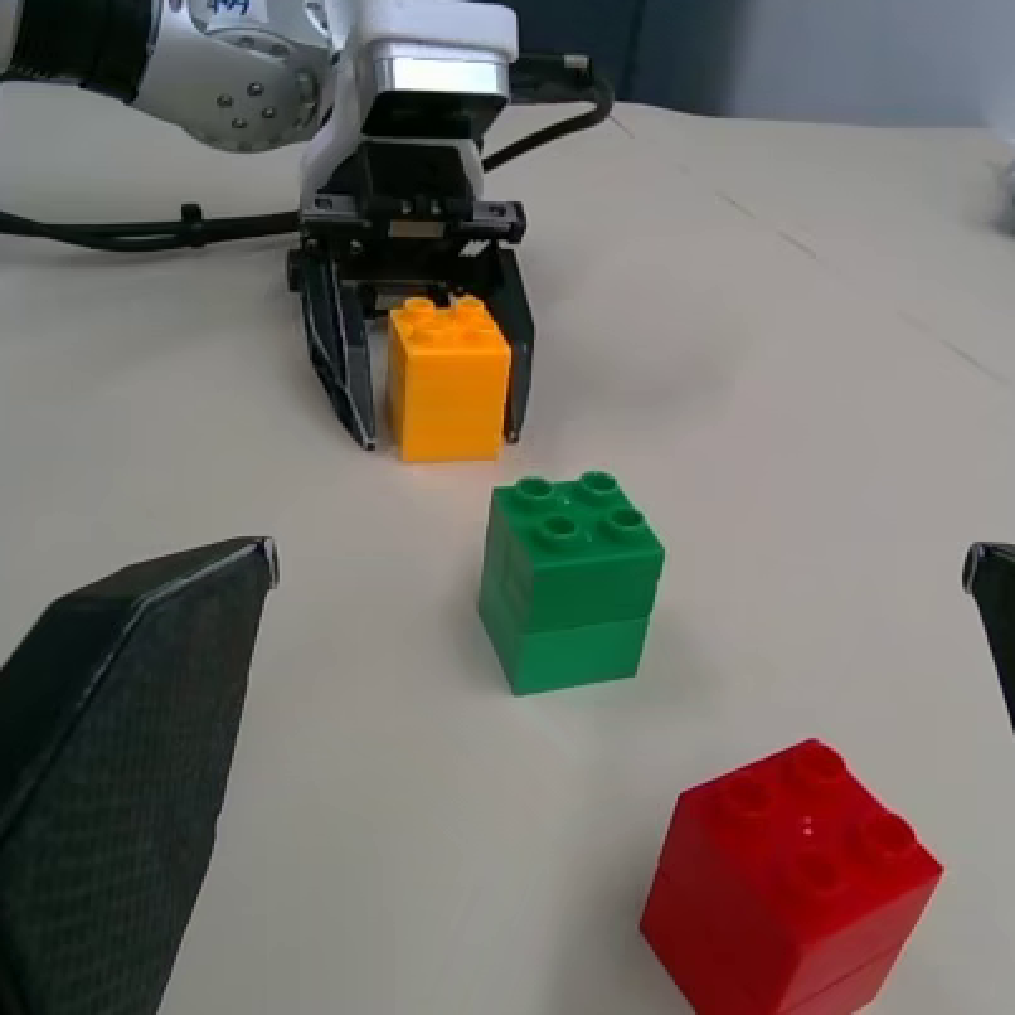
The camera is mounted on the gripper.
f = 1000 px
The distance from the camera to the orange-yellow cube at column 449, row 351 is 0.282m.
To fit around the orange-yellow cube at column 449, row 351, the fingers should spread 0.034m.
